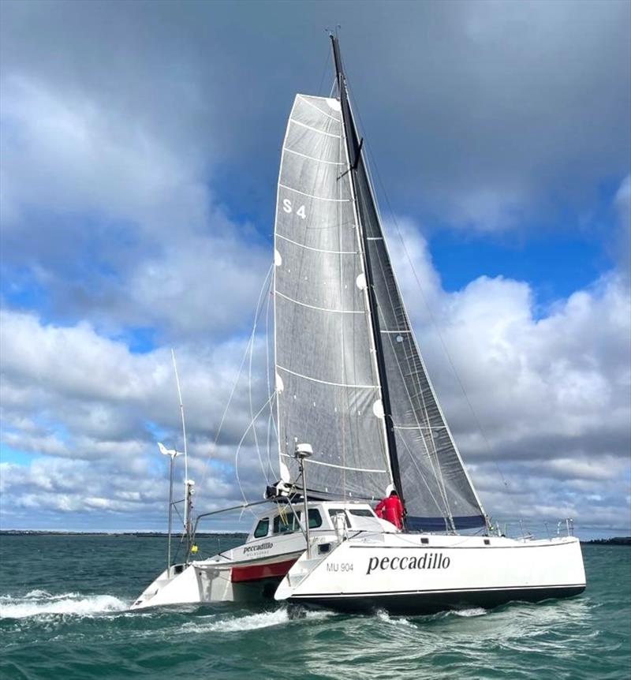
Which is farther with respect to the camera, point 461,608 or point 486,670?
point 461,608

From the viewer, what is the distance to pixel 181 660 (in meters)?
10.4

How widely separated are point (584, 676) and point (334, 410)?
9.10 m

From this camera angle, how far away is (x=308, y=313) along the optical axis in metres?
19.2

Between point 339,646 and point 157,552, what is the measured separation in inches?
2352

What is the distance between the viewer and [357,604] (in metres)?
13.1

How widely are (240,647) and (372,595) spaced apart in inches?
122

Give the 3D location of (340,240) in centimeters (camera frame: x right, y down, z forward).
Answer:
(75, -299, 2069)

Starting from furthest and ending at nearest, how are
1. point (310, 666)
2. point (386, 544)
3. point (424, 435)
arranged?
point (424, 435) > point (386, 544) > point (310, 666)

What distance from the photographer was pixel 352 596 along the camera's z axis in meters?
13.0

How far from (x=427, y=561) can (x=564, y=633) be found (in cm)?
299

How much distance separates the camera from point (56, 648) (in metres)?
11.0

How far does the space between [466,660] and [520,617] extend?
4.60 m

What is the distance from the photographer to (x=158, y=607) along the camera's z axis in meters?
15.2

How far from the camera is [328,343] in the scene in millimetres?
19000

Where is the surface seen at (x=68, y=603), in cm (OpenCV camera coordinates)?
(-588, 625, 1625)

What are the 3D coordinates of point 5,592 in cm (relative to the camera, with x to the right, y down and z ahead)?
(-924, 752, 2041)

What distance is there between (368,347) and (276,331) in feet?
8.82

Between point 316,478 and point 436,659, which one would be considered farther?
point 316,478

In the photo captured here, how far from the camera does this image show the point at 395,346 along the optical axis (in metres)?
20.4

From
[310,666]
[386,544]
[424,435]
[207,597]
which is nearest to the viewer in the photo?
[310,666]

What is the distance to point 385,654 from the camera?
1096cm
